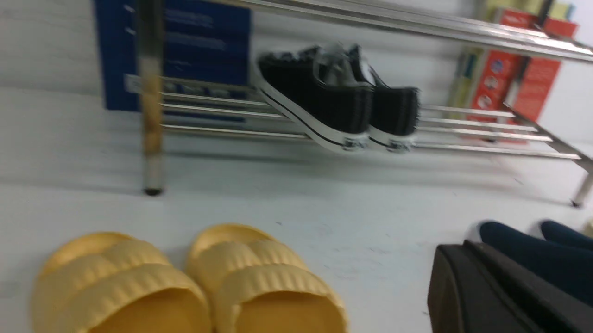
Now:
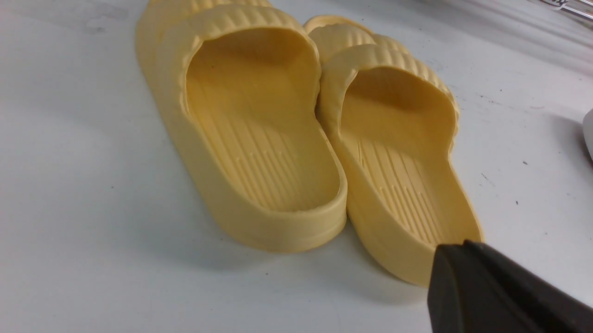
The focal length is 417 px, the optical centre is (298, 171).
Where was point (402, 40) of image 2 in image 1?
[293, 212]
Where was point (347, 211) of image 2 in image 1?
out of view
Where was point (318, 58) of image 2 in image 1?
[202, 297]
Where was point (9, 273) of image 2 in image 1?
out of view
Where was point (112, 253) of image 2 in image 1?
out of view
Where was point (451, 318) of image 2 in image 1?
on the gripper
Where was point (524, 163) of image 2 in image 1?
[421, 310]
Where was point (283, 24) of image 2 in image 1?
[161, 285]
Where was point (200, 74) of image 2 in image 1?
out of view
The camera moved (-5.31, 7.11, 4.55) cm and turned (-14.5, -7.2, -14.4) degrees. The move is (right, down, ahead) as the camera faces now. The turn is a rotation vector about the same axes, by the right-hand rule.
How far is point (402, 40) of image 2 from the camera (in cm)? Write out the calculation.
In image 1: (293, 212)
Lens distortion: small
Without the rotation = (293, 212) rotated by (14.5, 7.2, 14.4) degrees = (349, 111)
Shift in y = 111 - 40 = 71 px
Pixels from centre = 111 - 171 = -60 px
Depth = (focal length * move down - pixels from centre * move ahead) / shift = (417 * 7.11 - (-60) * 4.55) / 71 = (2964.87 - (-273)) / 71 = 3237.87 / 71 = 45.6 cm
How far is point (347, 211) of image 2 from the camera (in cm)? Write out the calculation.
In image 1: out of view, so can't triangulate
Depth by eye ~ 25.1 cm
